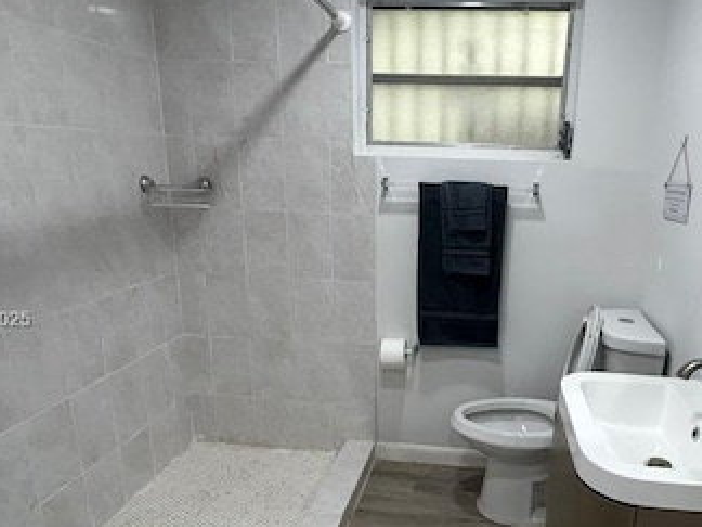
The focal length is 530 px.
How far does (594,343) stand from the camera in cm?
185

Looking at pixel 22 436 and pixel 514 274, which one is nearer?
pixel 22 436

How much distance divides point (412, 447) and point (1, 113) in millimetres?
1952

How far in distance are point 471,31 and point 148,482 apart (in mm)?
2362

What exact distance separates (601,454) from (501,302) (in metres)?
1.25

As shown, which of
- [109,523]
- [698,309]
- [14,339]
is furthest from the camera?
[109,523]

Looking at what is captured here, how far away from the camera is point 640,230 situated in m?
2.04

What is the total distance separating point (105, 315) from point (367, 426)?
119cm

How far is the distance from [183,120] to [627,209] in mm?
1897

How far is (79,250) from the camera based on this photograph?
2088 mm

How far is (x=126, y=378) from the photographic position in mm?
2304

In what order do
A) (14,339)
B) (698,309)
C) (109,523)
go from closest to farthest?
(698,309), (14,339), (109,523)

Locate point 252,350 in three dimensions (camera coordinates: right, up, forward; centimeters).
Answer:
(-43, -43, 259)

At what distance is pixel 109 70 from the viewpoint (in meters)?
2.24

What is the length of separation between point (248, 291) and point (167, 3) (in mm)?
1200

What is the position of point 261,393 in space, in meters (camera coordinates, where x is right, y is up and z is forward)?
(-0.40, -0.65, 2.62)

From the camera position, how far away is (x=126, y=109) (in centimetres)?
232

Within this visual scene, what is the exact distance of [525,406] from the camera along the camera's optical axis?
7.03 ft

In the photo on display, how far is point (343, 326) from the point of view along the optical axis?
247 cm

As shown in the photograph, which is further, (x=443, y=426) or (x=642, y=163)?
(x=443, y=426)

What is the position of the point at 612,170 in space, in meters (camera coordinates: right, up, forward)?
(1.07, 0.37, 2.05)

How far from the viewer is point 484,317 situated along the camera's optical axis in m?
2.23

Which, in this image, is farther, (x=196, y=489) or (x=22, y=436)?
(x=196, y=489)
